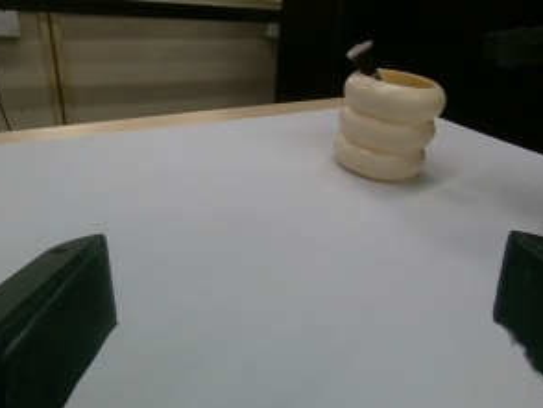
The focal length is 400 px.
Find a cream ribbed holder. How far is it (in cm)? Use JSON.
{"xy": [392, 106], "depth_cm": 38.0}
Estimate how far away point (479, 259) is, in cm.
32.0
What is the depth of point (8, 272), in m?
0.245
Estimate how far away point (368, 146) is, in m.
0.410
